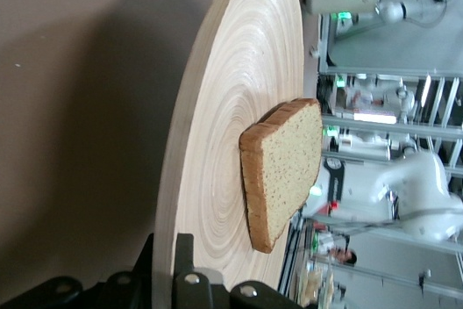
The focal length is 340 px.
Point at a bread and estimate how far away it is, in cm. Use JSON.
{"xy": [283, 174], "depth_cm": 30.4}
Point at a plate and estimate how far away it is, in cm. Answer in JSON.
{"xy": [213, 174], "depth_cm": 22.2}
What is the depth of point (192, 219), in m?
0.190
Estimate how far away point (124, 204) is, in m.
0.230
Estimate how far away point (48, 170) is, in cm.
16.9
